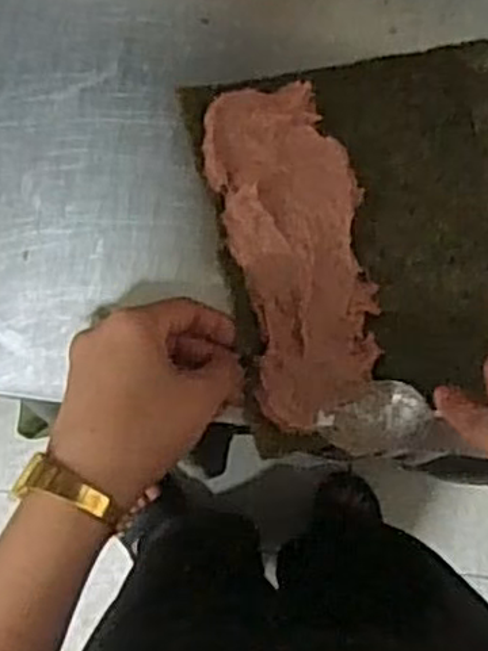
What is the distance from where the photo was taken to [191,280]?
456 millimetres

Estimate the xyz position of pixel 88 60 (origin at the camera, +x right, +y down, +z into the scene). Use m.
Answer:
(-0.083, -0.143, 0.463)

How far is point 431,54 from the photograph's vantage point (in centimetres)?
47.1

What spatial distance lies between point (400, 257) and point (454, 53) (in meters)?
0.122

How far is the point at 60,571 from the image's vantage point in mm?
336

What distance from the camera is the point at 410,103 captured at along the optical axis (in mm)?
468

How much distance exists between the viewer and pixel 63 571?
33.7 cm

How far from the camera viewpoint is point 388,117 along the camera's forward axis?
1.528 ft

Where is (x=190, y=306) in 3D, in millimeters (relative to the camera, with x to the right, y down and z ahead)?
(-26, -10, 423)

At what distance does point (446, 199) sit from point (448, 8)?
114 millimetres

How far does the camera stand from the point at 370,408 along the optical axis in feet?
1.436

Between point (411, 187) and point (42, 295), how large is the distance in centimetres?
20.5

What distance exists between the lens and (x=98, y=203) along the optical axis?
0.457 meters

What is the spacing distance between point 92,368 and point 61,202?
118mm

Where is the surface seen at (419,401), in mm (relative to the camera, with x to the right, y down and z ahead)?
(88, 37, 427)

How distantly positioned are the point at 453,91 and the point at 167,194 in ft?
0.556

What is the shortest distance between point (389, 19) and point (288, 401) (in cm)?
22.5

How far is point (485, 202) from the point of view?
46.7cm
